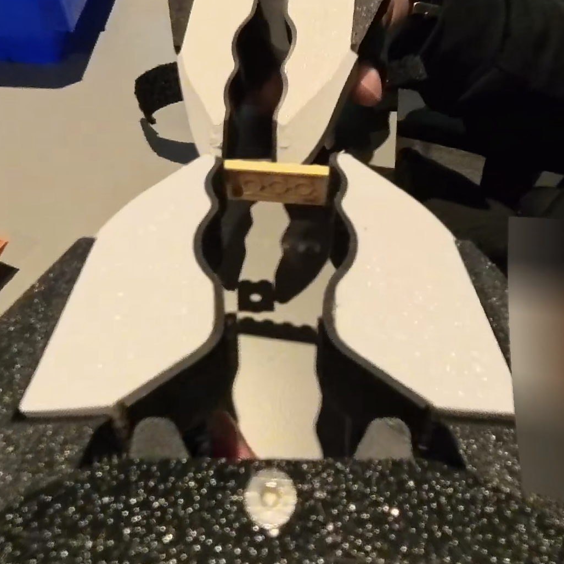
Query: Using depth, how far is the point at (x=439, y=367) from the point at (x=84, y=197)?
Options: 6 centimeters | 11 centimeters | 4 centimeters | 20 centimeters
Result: 20 centimeters
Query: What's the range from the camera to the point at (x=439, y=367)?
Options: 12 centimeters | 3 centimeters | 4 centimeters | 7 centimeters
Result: 7 centimeters
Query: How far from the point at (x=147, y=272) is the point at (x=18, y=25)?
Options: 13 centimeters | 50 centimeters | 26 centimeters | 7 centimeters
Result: 26 centimeters
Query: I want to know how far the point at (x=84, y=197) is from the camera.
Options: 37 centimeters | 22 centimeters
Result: 22 centimeters
